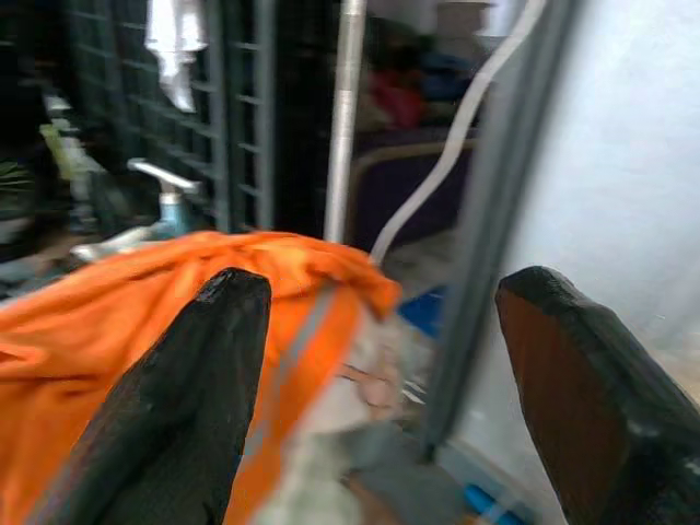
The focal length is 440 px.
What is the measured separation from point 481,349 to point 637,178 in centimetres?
41.8

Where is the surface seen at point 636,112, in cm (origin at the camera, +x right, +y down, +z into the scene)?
(38.5, -19.5, 59.5)

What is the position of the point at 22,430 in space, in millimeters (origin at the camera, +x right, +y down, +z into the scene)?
(-184, 97, 248)

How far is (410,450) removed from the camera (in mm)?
1062

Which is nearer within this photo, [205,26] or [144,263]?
[144,263]

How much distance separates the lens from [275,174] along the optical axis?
1.179 metres

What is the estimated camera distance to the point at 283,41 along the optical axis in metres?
1.063

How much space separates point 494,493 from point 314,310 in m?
0.776

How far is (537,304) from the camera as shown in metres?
0.084

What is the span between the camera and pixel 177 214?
134.2 centimetres

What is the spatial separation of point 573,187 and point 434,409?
52.8 cm

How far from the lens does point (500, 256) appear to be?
0.794m

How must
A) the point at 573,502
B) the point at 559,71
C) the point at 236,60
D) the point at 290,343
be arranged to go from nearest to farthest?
the point at 573,502 → the point at 290,343 → the point at 559,71 → the point at 236,60

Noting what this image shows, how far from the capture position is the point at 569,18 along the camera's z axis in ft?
1.942

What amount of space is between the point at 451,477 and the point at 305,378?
83.3 cm

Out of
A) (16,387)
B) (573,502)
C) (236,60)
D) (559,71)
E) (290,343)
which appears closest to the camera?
(573,502)

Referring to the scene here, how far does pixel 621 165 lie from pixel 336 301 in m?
0.494

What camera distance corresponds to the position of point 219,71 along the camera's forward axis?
3.856ft

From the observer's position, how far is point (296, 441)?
1.107 ft

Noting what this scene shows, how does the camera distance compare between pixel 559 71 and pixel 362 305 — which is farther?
pixel 559 71

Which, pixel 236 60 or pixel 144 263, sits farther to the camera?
pixel 236 60

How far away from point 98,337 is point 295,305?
140 mm

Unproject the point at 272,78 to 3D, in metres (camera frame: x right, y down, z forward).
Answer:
(-0.189, -0.438, 1.084)
